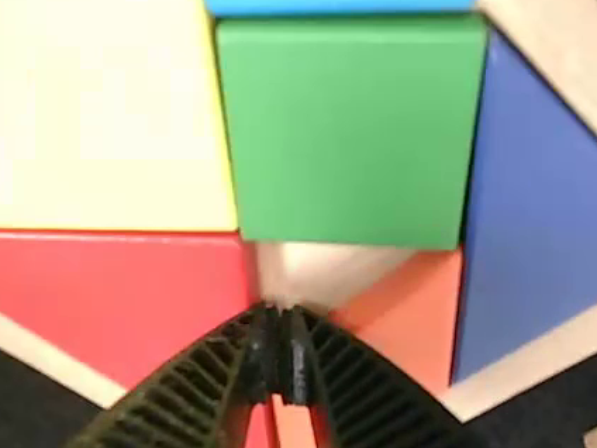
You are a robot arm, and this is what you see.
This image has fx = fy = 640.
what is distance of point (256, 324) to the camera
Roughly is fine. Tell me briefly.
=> About 12 centimeters from the camera.
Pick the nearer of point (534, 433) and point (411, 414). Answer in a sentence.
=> It looks like point (411, 414) is nearer.
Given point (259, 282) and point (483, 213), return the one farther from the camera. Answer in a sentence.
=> Point (259, 282) is the more distant one.
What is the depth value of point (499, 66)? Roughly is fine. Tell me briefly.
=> 9 centimeters from the camera.
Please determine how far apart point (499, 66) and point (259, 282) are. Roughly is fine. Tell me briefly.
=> roughly 6 centimeters
